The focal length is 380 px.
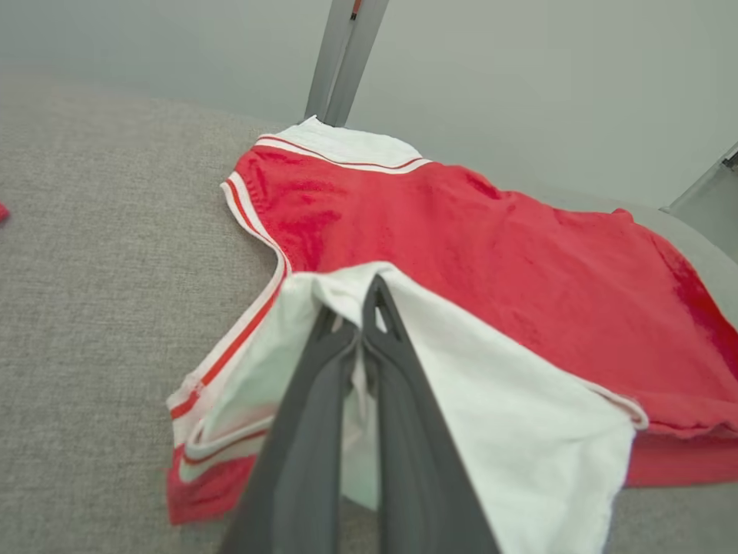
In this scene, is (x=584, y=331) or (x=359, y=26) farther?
(x=359, y=26)

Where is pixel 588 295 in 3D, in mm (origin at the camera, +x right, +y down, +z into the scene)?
(163, 14, 287)

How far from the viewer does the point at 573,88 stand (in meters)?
0.705

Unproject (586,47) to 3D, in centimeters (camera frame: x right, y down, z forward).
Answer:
(38.1, -40.1, 64.6)

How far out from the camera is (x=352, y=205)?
0.243m

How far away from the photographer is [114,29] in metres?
0.470

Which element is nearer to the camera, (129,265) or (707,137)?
(129,265)

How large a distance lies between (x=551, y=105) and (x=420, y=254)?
65.3 centimetres

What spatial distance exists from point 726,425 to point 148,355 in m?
0.329

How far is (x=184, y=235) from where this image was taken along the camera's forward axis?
0.197 metres

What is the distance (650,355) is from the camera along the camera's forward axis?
10.69 inches

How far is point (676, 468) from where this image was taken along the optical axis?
21.9cm

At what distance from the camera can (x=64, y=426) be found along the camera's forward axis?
0.409 ft

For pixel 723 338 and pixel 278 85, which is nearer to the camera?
pixel 723 338

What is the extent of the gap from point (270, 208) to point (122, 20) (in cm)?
47.7

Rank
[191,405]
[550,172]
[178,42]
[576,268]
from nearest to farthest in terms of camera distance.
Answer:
[191,405] → [576,268] → [178,42] → [550,172]

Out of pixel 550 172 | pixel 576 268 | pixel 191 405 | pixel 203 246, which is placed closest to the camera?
pixel 191 405

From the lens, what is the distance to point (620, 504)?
19.1cm

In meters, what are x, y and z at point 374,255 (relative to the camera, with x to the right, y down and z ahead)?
(0.003, -0.013, 0.221)

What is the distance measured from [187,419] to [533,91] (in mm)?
778

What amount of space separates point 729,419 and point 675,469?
0.178 ft

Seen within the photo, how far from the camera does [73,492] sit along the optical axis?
11.5 centimetres

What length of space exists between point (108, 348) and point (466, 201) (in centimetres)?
25.1
